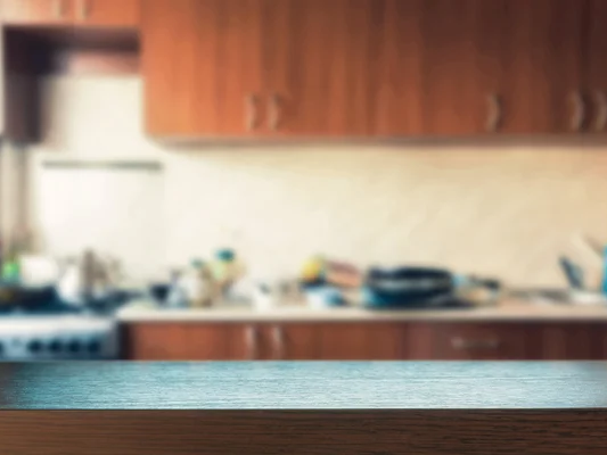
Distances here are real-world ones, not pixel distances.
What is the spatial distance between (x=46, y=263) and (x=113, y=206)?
388mm

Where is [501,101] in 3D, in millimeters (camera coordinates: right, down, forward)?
(812, -516, 2576)

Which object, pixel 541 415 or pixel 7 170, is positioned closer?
pixel 541 415

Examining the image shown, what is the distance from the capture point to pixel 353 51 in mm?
2568

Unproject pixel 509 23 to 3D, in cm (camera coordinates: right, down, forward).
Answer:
(84, -83, 256)

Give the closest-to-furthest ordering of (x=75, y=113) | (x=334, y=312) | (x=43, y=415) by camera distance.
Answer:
(x=43, y=415) < (x=334, y=312) < (x=75, y=113)

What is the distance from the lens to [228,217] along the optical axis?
9.52ft

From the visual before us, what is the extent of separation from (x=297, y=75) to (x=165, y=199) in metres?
0.85

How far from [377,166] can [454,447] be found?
237 cm

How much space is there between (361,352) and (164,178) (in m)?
1.23

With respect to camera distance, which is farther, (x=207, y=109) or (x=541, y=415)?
(x=207, y=109)

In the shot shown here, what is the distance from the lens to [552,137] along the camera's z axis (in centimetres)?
265

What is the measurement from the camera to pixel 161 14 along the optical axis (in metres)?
2.55

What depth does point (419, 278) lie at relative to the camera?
7.86 feet

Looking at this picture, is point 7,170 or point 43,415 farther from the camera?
point 7,170

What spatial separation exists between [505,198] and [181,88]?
153cm

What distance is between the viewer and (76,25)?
2.55 m

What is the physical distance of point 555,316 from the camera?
91.0 inches

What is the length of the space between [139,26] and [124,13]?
0.27 feet

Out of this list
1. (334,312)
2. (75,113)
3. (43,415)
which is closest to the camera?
(43,415)

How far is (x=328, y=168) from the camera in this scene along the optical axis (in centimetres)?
289

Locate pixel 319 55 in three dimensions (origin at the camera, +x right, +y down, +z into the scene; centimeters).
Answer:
(7, -70, 257)

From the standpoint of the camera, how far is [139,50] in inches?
114
